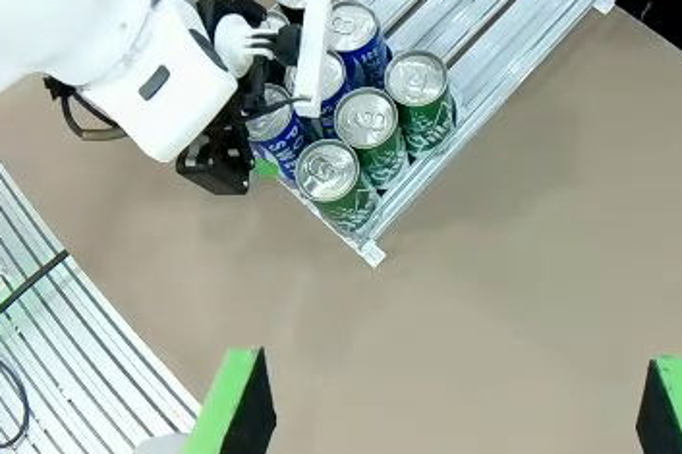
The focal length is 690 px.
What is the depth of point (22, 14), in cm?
28.9
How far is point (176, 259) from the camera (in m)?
0.67
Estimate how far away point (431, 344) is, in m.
0.63
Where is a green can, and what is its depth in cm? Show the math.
Position in the image: (366, 118)
Edges: (354, 149), (397, 120)
Size in pixels = √((397 - 354)² + (149 - 120)²) = 52 px
Real size ≈ 4.1 cm
Distance = focal length · real size / size in pixels = 690 · 4.1 / 52 = 54.4 cm
